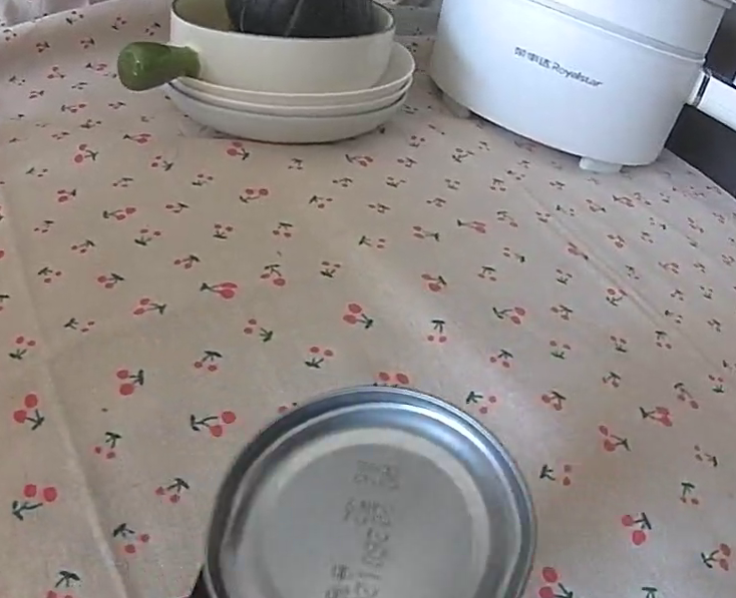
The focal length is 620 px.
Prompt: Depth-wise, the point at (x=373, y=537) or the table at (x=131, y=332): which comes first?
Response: It's the point at (x=373, y=537).

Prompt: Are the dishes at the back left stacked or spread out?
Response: They are stacked on top of each other.

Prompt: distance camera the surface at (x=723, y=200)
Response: Roughly 48.9 cm from the viewpoint.

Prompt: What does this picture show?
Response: A table with a cherry-patterned cloth holds a metal can in front, with a cream pan on stacked dishes and a white Royalstar appliance behind it.

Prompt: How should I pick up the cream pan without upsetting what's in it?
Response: Hold the handle and keep it level.

